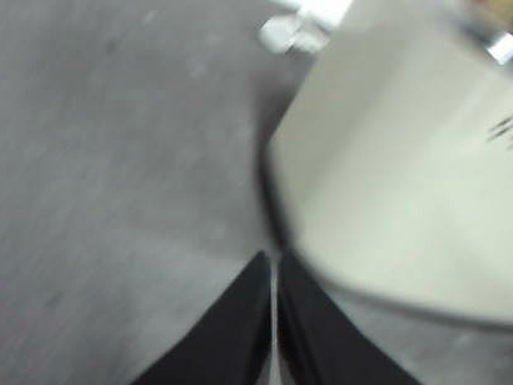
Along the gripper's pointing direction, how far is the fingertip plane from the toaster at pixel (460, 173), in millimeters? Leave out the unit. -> 160
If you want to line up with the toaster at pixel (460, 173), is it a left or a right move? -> right
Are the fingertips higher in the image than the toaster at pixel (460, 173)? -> no
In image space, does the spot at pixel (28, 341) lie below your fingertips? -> yes
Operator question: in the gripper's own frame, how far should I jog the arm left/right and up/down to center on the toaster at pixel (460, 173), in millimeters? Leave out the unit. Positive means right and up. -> (94, -52)
